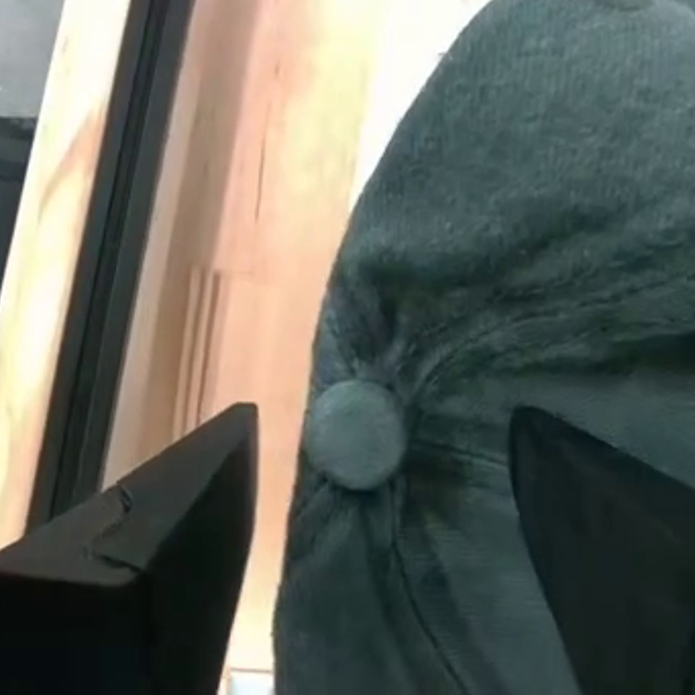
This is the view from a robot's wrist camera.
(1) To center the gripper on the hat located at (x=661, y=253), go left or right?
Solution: right
